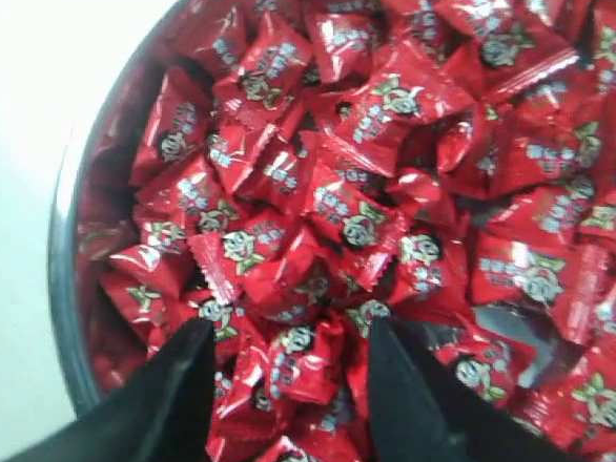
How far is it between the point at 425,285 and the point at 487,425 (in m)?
0.095

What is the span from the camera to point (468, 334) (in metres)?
0.162

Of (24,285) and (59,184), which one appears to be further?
(24,285)

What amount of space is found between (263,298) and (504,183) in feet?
0.287

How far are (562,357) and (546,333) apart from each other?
0.010 meters

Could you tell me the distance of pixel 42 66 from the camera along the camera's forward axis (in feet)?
0.758

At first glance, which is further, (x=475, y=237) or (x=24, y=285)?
(x=24, y=285)

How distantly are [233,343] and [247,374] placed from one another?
0.46 inches

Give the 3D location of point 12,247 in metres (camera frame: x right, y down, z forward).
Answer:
(-0.124, 0.007, 0.217)

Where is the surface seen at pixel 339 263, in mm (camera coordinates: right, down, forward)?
(10, 11, 176)

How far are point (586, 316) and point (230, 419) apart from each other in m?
0.113

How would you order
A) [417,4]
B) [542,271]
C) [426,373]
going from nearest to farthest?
[426,373] → [542,271] → [417,4]

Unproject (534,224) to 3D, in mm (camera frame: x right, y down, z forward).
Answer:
(73, -2, 170)

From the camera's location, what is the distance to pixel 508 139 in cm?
16.7

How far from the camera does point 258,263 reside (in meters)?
0.176

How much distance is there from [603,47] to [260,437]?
17.0 centimetres

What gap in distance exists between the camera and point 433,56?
0.188 metres

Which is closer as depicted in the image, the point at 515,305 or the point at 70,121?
the point at 515,305

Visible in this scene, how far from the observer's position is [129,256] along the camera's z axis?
0.177m

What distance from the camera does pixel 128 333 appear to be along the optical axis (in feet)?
0.593

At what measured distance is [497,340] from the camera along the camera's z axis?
16.4 centimetres

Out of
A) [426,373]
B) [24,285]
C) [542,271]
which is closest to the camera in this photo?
[426,373]

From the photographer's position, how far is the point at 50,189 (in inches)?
8.61
